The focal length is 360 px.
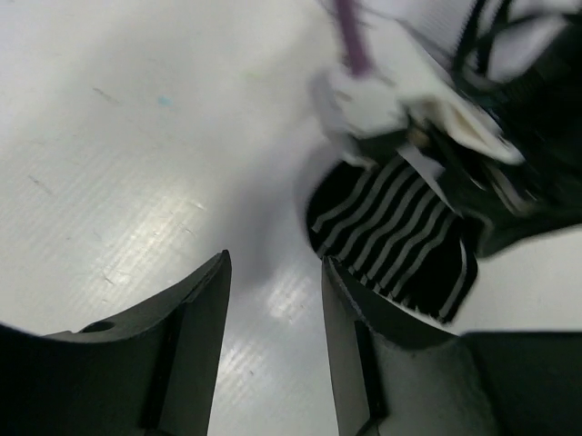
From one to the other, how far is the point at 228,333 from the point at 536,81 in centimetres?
21.0

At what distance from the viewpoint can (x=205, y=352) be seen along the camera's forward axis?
0.108 metres

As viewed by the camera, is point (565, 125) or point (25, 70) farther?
point (25, 70)

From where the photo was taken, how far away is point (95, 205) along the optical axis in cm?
21.3

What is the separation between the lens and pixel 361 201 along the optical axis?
0.238m

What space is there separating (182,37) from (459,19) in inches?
7.43

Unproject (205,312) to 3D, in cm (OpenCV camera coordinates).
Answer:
(-2.5, 2.8, 10.7)

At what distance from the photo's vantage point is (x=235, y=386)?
232 millimetres

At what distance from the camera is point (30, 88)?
0.672 ft

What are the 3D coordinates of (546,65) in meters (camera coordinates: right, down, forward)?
(0.102, -0.062, 0.141)

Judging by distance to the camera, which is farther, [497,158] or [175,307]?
[497,158]

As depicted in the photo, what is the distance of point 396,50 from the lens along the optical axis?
12.3 cm

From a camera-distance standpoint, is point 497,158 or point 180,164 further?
point 180,164

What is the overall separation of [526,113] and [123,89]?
214 millimetres

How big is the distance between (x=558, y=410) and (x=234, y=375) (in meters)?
0.227

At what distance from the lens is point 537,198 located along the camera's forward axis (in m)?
0.139

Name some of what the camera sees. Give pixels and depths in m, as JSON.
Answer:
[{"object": "striped sock", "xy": [390, 232], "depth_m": 0.241}]

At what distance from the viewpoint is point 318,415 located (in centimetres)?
24.3
